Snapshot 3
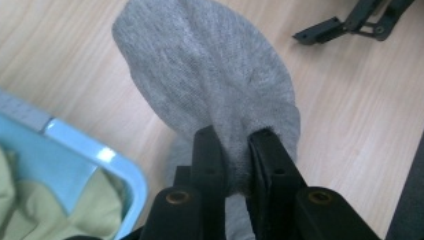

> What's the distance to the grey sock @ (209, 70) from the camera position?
113 mm
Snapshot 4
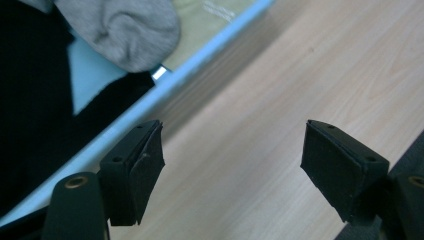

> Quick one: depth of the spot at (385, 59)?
237 mm
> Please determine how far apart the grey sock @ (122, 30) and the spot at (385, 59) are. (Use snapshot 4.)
269 mm
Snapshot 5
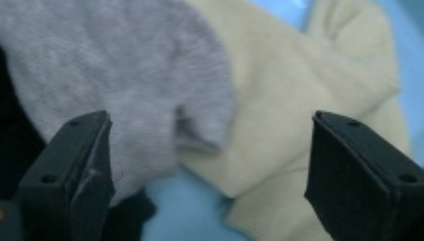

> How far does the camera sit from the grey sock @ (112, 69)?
139 mm
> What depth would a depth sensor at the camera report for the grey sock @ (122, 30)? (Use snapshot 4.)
163 mm
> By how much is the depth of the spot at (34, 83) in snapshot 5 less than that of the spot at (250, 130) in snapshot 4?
74 mm
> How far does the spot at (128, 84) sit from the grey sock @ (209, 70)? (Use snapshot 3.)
156 mm
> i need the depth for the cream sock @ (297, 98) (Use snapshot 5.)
174 mm
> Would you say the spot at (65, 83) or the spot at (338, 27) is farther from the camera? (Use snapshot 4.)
The spot at (338, 27)
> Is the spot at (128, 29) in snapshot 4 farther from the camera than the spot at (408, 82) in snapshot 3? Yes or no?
No
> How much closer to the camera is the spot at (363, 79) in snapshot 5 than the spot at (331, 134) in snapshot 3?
97 mm
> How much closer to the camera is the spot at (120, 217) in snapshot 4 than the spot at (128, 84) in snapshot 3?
184 mm
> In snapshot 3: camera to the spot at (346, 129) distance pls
277 mm
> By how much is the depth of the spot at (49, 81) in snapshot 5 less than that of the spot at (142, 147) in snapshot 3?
114 mm
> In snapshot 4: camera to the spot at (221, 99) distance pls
201 mm
